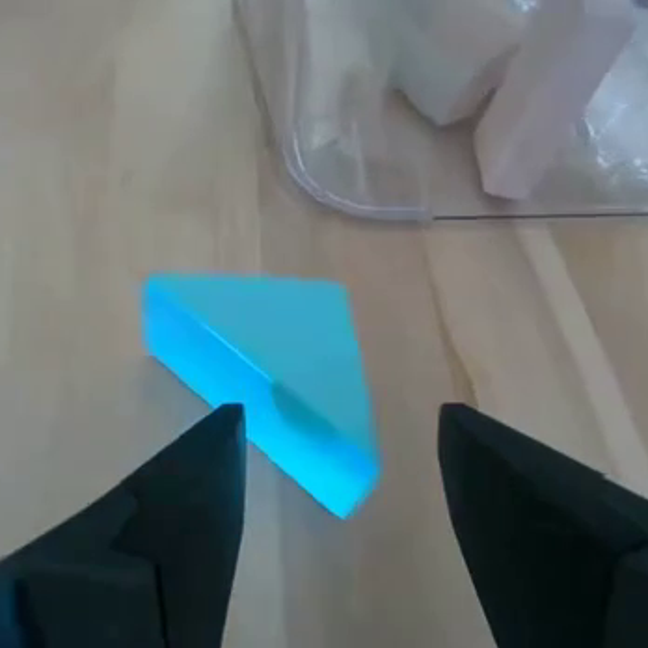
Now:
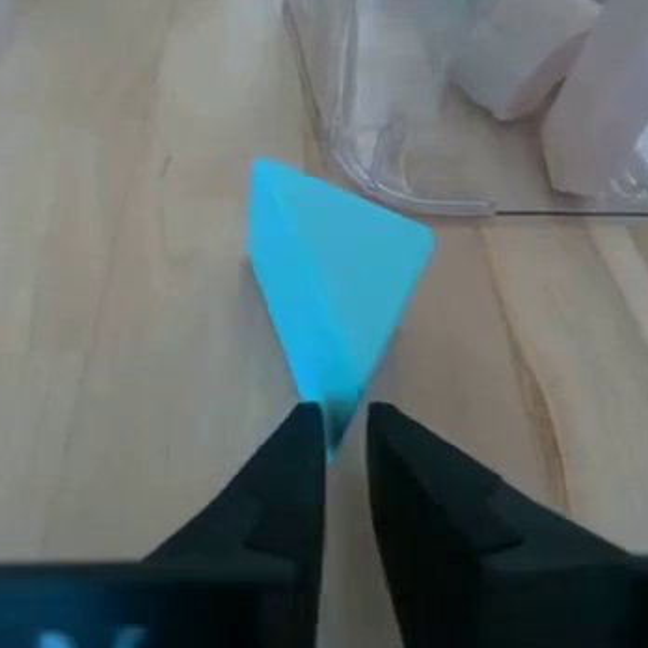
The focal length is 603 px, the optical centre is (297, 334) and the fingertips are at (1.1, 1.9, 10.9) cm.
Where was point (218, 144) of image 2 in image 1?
[177, 155]
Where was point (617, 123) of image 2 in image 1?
[542, 131]
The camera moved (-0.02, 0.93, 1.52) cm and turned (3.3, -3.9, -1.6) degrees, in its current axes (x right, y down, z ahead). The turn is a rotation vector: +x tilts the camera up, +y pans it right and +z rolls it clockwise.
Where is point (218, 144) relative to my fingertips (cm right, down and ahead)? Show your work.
Match in image 1: (177, 155)
Lens distortion: small
With the camera's turn undone = (177, 155) rotated by (-3.3, 3.9, 1.6) degrees = (225, 191)
Parallax in y = 191 − 144 = 47 px
Pixels from centre = 191 − 334 = -143 px
Depth = (focal length × move down − pixels from centre × move ahead) / parallax = (603 × 0.93 − (-143) × 1.52) / 47 = (560.79 − (-217.36)) / 47 = 778.15 / 47 = 16.6 cm
Right of the camera = (x − centre x) × depth / focal length = (218 − 297) × 16.6 / 603 = -2.2 cm
Down from the camera = (y − centre y) × depth / focal length = (144 − 334) × 16.6 / 603 = -5.2 cm
From the fingertips = (right, down, depth) − fingertips = (-2.2, -5.2, 16.6) − (1.1, 1.9, 10.9) = (-3.3, -7.1, 5.7) cm
Between the fingers? no
